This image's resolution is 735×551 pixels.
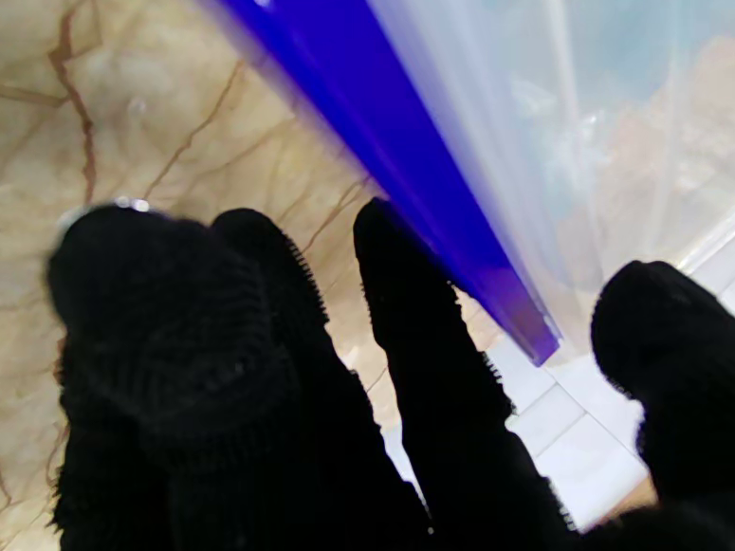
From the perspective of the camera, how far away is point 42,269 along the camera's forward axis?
125mm

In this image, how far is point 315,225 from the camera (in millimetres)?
168

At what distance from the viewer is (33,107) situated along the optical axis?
10.1 cm

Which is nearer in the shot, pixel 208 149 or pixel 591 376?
pixel 208 149

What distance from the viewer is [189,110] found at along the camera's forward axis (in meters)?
0.119

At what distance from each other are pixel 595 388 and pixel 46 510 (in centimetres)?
32.0

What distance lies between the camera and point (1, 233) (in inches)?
4.46

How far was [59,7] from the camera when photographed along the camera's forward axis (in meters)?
0.092

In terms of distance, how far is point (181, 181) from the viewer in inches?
5.13

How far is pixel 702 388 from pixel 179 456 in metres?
0.068

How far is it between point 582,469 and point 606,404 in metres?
0.047

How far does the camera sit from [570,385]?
1.169ft

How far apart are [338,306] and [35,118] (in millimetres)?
126

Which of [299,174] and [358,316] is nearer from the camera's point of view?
[299,174]

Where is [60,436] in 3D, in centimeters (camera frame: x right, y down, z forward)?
(-9.9, 5.2, 16.6)

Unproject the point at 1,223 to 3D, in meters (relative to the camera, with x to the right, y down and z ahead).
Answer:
(-0.078, -0.011, 0.112)
